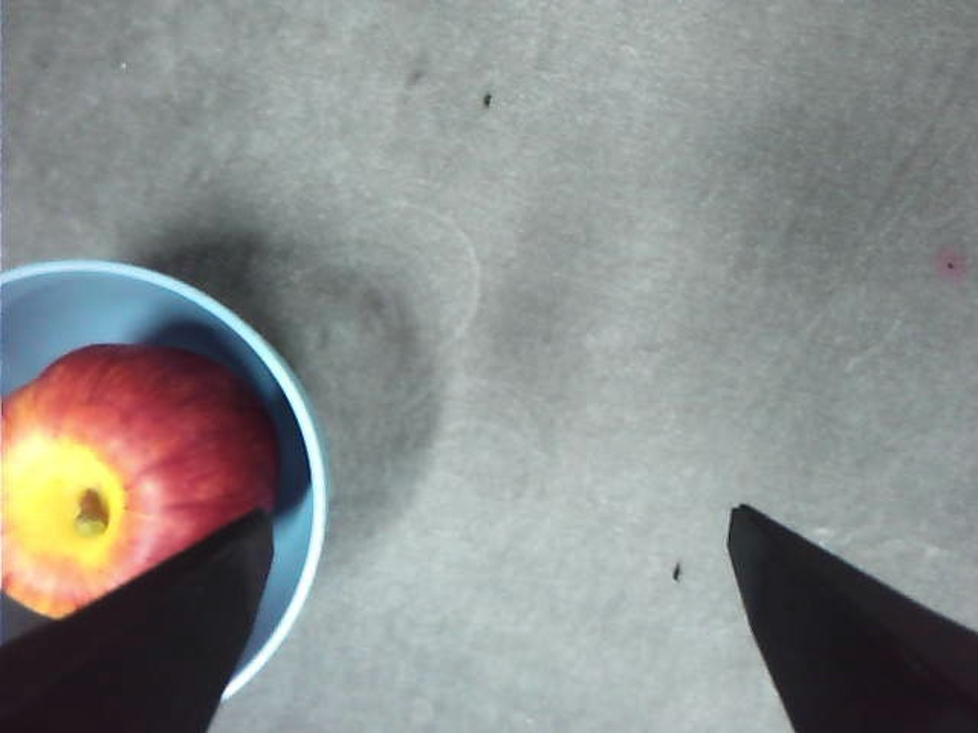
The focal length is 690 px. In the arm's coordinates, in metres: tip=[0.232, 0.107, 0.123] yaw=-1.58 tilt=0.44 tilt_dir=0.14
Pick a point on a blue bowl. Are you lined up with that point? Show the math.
Blue bowl: at (58, 306)
Where the gripper would land: (522, 473)
Offset right in the picture ~ -0.124 m
Offset up in the picture ~ 0.048 m
Picture right, in the arm's axes = (cos(yaw), sin(yaw)) = (cos(-1.58), sin(-1.58)) = (-0.009, -1.000)
Picture up, in the arm's axes = (-sin(yaw), cos(yaw)) = (1.000, -0.009)
Move = offset right * picture right + offset up * picture up = -0.124 * (-0.009, -1.000) + 0.048 * (1.000, -0.009) = (0.049, 0.124) m
Target = tip + move = (0.232, 0.107) + (0.049, 0.124) = (0.281, 0.231) m
Length of the move = sqrt(0.049**2 + 0.124**2) = 0.133 m
Lined up (within 0.02 m)? 0.133 >= 0.02, so no
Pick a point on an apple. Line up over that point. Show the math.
Apple: at (141, 446)
Where the gripper would land: (522, 473)
Offset right in the picture ~ -0.086 m
Offset up in the picture ~ 0.012 m
Picture right, in the arm's axes = (cos(yaw), sin(yaw)) = (cos(-1.58), sin(-1.58)) = (-0.009, -1.000)
Picture up, in the arm's axes = (-sin(yaw), cos(yaw)) = (1.000, -0.009)
Move = offset right * picture right + offset up * picture up = -0.086 * (-0.009, -1.000) + 0.012 * (1.000, -0.009) = (0.013, 0.086) m
Target = tip + move = (0.232, 0.107) + (0.013, 0.086) = (0.245, 0.193) m
Length of the move = sqrt(0.013**2 + 0.086**2) = 0.087 m
Already lined up (within 0.02 m)? 0.087 >= 0.02, so no
